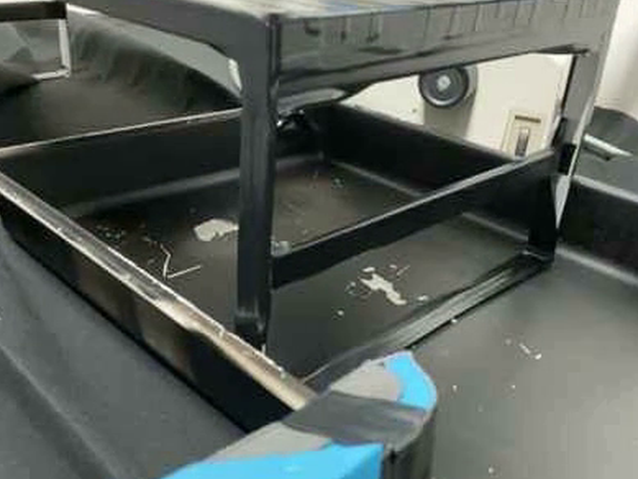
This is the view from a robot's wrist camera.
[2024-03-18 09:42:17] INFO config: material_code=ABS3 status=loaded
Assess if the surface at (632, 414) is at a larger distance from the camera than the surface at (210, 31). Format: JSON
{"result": true}
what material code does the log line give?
the material code is ABS3.
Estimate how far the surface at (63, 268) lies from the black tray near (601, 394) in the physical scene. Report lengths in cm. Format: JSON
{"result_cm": 25.4}
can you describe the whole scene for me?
a shiny black frame with legs and a crossbar stands over shallow black trays, which have pale flakes and scraps scattered in them. a blue and grey piece wrapped in black tape pokes in at the bottom, probably part of the gripper. behind it all there's a pale surface with a round black knob-like part, plus some dark fabric around the sides.
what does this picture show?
it's a close-up of black trays littered with pale bits, with a glossy black stand over them and a blue and grey taped piece at the bottom edge.
